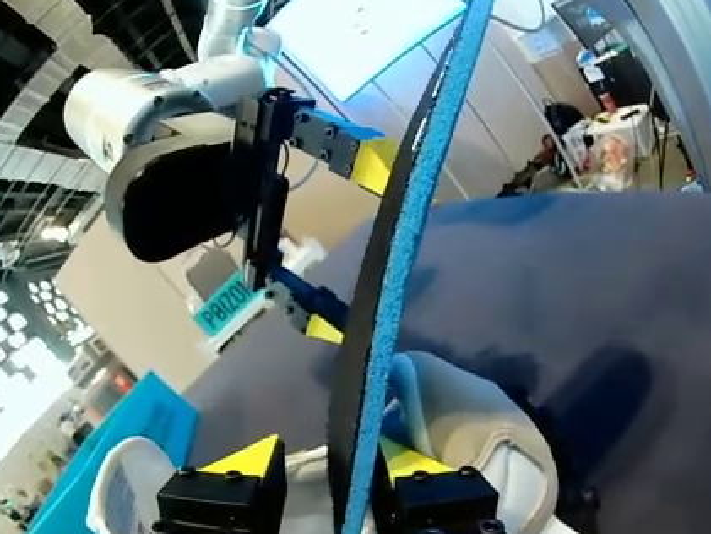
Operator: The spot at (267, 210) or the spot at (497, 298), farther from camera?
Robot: the spot at (497, 298)
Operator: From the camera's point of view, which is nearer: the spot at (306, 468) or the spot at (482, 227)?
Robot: the spot at (306, 468)
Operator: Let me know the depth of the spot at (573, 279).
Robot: 25.3 centimetres
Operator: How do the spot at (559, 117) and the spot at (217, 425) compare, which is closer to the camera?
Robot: the spot at (217, 425)
